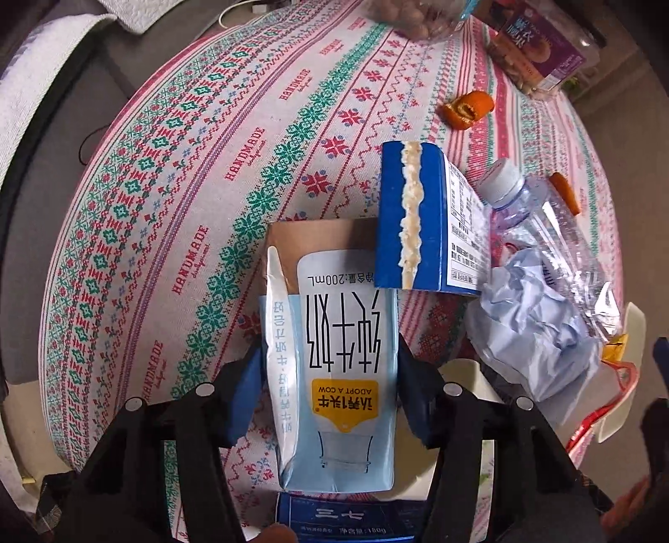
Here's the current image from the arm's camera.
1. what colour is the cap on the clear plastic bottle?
white
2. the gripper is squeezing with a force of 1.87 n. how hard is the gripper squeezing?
it's squeezing with a force of 1.87 n.
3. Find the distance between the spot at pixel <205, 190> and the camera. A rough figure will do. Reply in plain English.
I'd say 134 millimeters.
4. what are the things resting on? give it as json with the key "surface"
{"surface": "a table covered with a patterned cloth"}
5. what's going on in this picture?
a black gripper is reaching around a small carton on a table cluttered with boxes, a plastic bottle, crumpled paper and bits of peel.
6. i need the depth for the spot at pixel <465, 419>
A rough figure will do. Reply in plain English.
About 60 millimeters from the camera.
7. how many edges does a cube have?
twelve edges
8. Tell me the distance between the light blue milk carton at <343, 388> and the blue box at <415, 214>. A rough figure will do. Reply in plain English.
Just about 71 millimeters.
